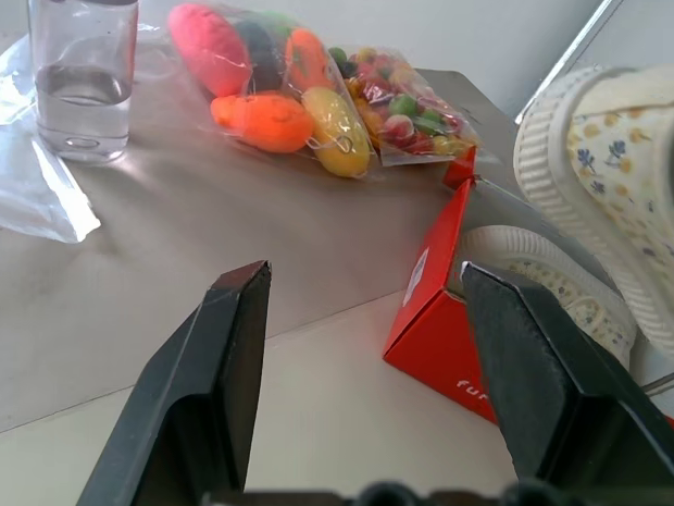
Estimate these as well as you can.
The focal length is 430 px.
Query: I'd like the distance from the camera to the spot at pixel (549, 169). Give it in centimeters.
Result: 23.4 centimeters.
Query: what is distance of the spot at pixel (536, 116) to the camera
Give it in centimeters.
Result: 23.8 centimeters.
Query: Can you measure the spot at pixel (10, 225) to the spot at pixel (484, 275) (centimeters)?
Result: 25.3 centimeters.
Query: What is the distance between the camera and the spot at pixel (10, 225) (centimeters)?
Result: 23.2 centimeters.
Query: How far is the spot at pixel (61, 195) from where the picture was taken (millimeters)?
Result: 259 millimeters.
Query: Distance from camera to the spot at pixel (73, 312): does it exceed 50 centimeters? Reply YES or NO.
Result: NO.
